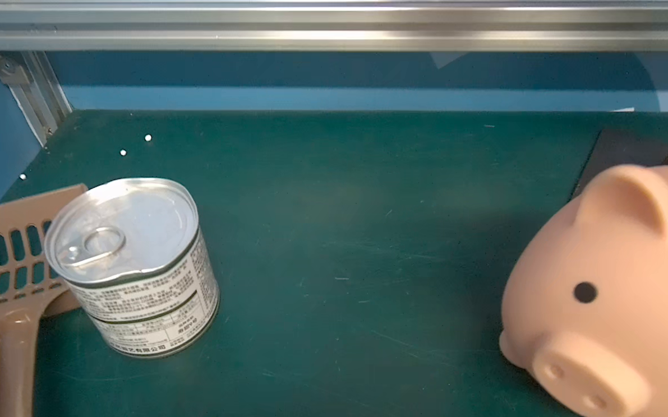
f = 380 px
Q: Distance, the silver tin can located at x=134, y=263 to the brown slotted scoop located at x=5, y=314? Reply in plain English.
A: The vector from the silver tin can located at x=134, y=263 to the brown slotted scoop located at x=5, y=314 has a length of 8.9 cm.
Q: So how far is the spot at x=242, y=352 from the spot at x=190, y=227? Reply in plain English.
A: Measured in 3D, the distance from the spot at x=242, y=352 to the spot at x=190, y=227 is 7.3 cm.
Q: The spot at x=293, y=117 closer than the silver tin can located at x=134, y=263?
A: No
